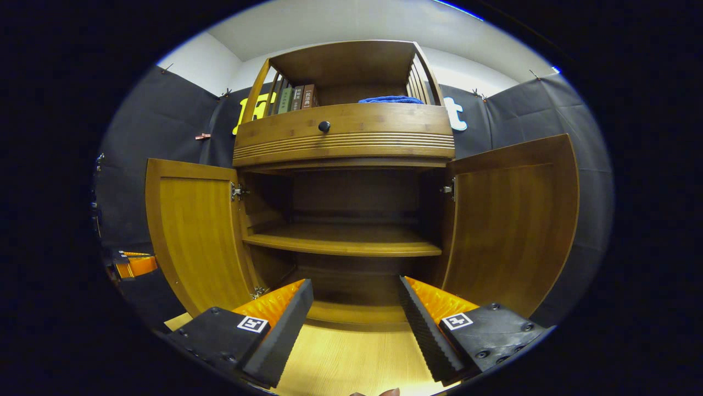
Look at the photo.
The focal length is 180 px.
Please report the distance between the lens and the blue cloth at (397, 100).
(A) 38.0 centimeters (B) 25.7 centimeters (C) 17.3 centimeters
A
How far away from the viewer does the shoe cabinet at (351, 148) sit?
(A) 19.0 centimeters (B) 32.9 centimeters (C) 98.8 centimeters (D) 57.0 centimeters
B
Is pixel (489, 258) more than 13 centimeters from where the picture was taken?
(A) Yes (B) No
A
